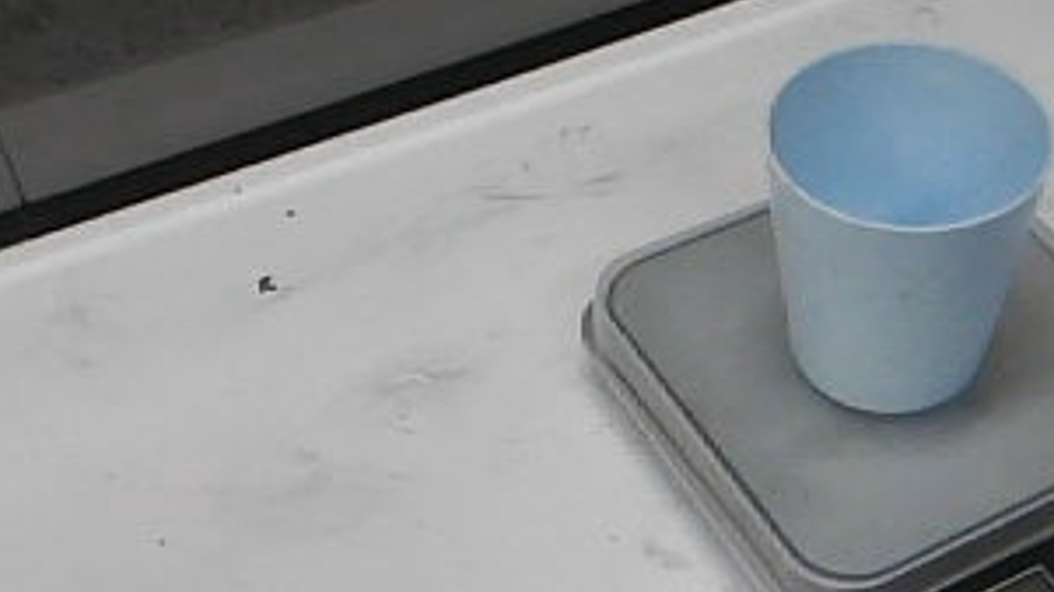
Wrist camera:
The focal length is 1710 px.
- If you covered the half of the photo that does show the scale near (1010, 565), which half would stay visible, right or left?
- Left.
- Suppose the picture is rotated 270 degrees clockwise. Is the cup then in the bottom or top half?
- Top.
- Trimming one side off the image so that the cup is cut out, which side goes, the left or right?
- Right.
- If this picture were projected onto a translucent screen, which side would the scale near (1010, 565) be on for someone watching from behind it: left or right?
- Left.
